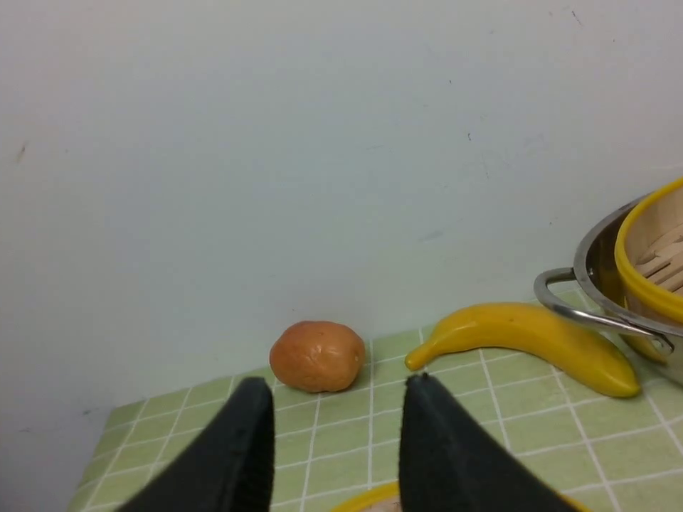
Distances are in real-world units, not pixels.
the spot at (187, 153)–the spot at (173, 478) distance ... 16.1 inches.
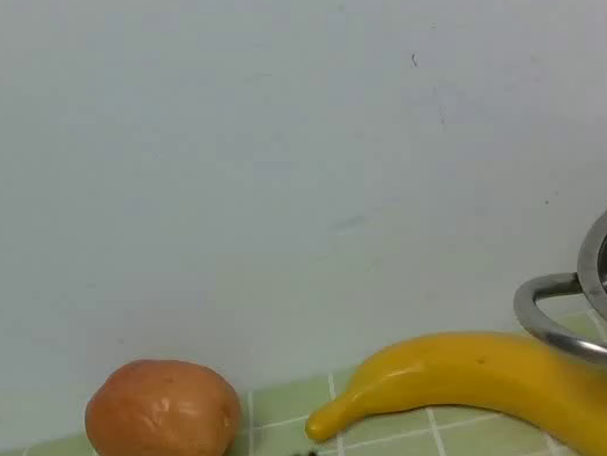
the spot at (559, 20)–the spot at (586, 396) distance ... 6.3 inches.
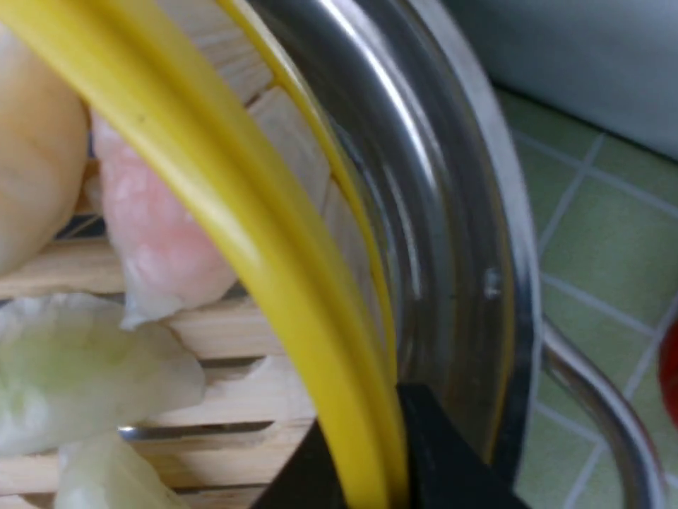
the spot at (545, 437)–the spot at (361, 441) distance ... 5.8 inches.
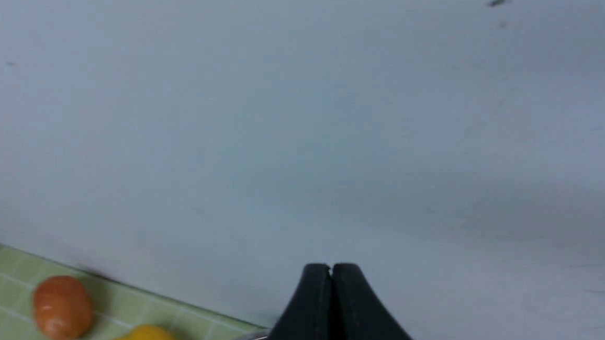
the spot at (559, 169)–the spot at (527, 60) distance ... 1.9 inches.
